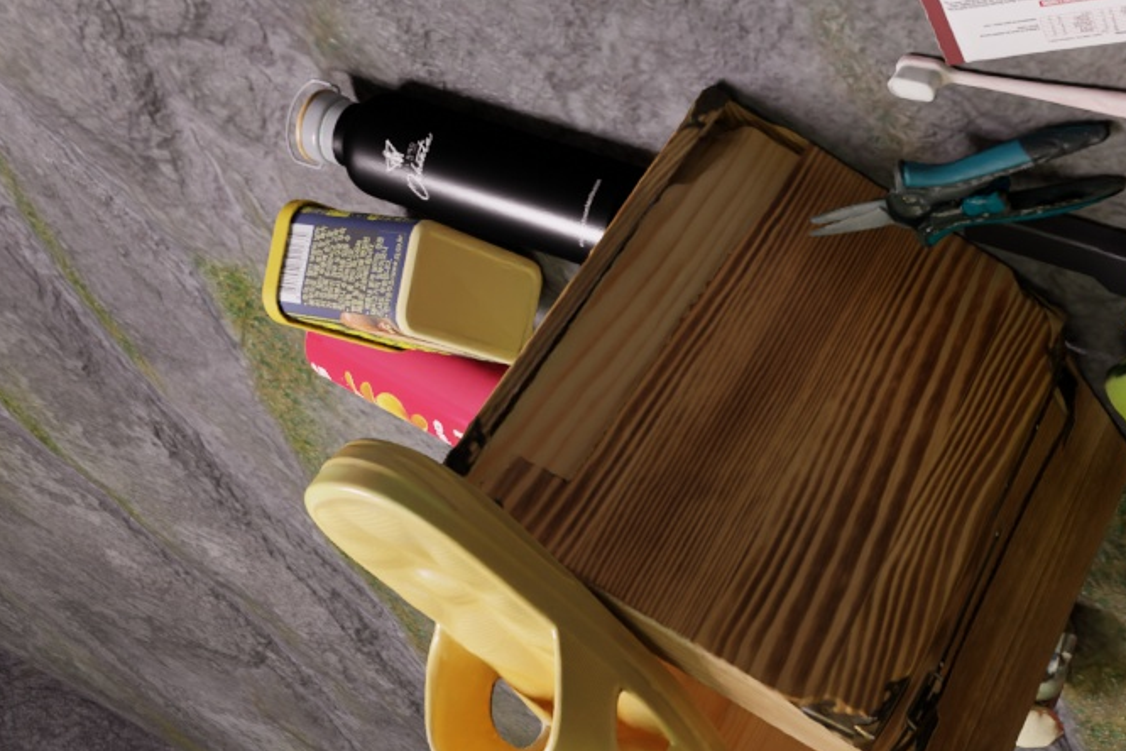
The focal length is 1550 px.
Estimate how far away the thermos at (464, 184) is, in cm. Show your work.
Edge pixels: (292, 107), (611, 220)
True span across the view ~ 19.2 cm
Span in pixels = sqrt((611 - 292)**2 + (220 - 107)**2) = 338 px
Distance = focal length * true span / span in pixels = 1550 * 19.2 / 338 = 88.0 cm
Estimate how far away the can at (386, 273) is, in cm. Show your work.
Edge pixels: (268, 259), (538, 308)
True span across the view ~ 16.8 cm
Span in pixels = sqrt((538 - 268)**2 + (308 - 259)**2) = 274 px
Distance = focal length * true span / span in pixels = 1550 * 16.8 / 274 = 95.0 cm
